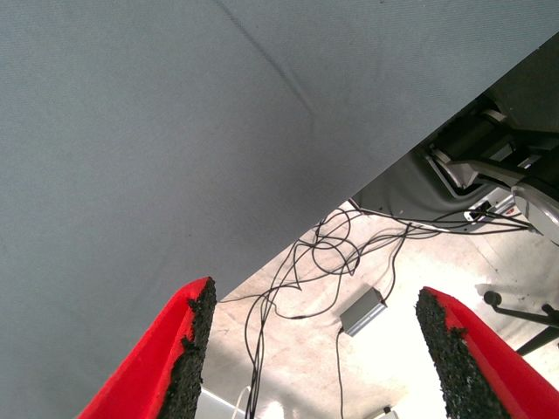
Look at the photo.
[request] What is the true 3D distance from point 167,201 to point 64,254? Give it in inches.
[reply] 3.6 inches
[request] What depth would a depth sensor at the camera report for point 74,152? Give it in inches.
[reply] 8.6 inches
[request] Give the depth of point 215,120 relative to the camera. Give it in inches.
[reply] 8.6 inches
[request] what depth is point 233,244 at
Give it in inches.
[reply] 10.3 inches
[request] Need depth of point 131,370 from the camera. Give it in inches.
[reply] 2.5 inches
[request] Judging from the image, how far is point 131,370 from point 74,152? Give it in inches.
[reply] 7.9 inches
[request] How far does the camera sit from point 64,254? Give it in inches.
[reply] 9.9 inches
